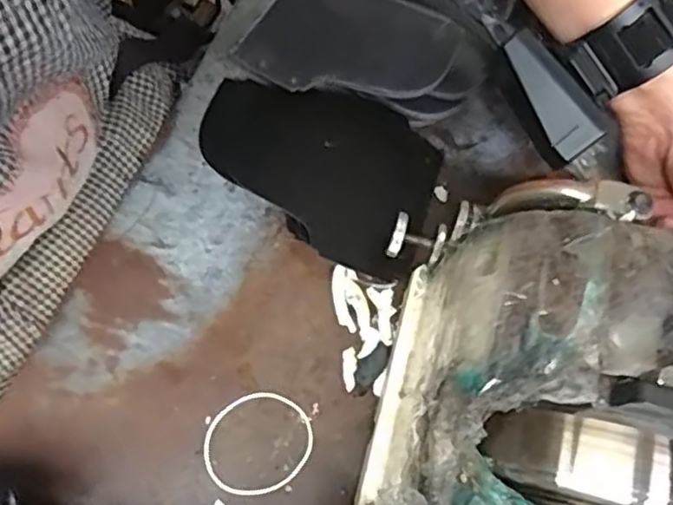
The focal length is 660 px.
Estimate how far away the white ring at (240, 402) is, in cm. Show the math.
Edge pixels: (203, 444), (313, 444)
Actual size ≈ 5.7 cm
Apparent size = 313 − 203 = 110 px
Depth = focal length × actual size / apparent size = 660 × 5.7 / 110 = 34.2 cm
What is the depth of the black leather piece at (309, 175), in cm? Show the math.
Edge pixels: (199, 131), (427, 207)
Actual size ≈ 14.3 cm
Apparent size = √((427 − 199)² + (207 − 131)²) = 240 px
Depth = focal length × actual size / apparent size = 660 × 14.3 / 240 = 39.3 cm
